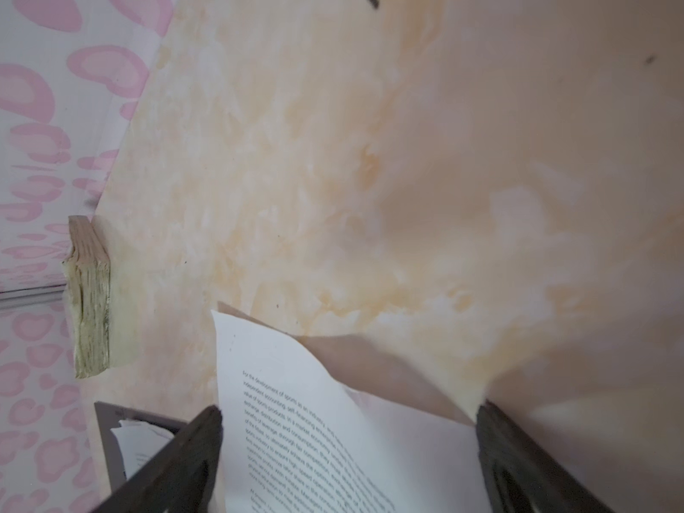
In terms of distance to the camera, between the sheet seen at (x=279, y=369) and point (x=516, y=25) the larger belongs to the sheet seen at (x=279, y=369).
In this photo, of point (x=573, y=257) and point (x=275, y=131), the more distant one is point (x=275, y=131).
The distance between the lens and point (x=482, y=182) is 7.9 cm.
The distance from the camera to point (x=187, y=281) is 21.2 cm.
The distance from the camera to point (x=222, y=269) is 17.9 cm.
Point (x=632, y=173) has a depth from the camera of 6.0 cm.
